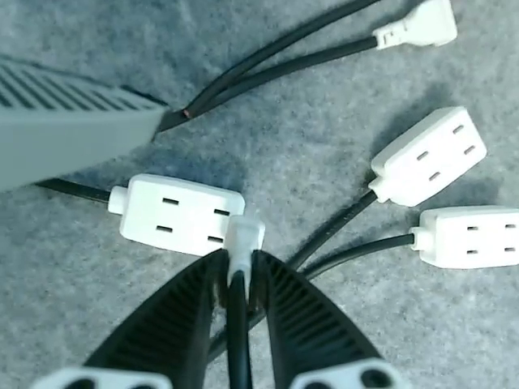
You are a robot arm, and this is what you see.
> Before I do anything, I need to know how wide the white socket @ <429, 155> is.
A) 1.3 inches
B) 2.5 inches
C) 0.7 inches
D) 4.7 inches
A)
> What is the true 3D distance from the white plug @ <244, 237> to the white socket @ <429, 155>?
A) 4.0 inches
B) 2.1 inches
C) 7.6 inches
A)
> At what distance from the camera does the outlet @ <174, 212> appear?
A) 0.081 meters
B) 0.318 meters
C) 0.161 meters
C)
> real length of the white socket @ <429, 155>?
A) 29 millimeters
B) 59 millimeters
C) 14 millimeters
B)
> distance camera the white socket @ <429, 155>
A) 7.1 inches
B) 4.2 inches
A)
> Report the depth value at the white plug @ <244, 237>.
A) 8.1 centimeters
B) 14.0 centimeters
B)
